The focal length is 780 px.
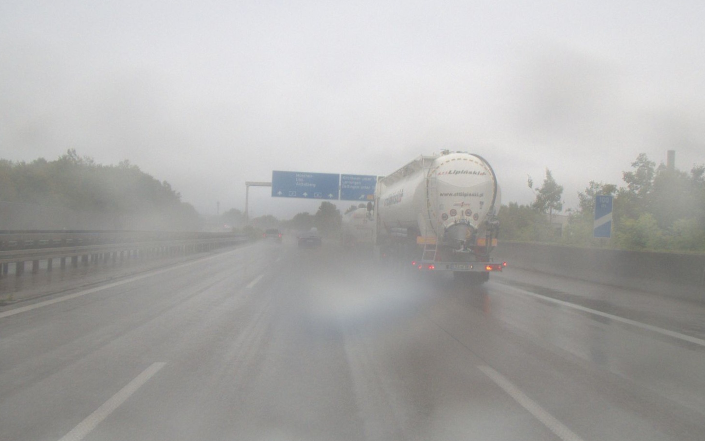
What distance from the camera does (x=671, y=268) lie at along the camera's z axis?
2804cm

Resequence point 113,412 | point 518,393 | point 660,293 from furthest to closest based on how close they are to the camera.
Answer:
point 660,293 > point 518,393 > point 113,412

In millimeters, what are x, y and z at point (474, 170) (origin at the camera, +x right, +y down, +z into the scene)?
(3281, -1266, 21164)

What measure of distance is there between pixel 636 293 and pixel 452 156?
11.1 meters

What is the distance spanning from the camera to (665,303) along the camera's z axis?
28.1m

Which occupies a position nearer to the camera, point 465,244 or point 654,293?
point 465,244

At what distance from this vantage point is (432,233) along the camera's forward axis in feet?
70.5

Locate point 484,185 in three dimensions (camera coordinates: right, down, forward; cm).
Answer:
(354, -91, 2119)

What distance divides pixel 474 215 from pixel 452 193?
82cm

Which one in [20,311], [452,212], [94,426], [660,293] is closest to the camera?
[94,426]

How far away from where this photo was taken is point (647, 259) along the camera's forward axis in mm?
28361

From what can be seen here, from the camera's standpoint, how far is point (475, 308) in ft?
70.1

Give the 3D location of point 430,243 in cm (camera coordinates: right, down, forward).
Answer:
(213, 60, 2152)

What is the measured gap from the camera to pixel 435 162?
21.3 metres

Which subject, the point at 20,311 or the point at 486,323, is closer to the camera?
the point at 20,311

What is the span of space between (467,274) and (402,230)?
541 centimetres

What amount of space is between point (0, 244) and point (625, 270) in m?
20.7

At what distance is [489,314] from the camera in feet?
70.4

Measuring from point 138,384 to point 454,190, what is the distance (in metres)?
14.4

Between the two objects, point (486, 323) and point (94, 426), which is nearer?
point (94, 426)

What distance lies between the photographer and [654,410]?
7.13 m

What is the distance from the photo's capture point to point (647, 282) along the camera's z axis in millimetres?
28291

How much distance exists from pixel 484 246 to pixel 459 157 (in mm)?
2442
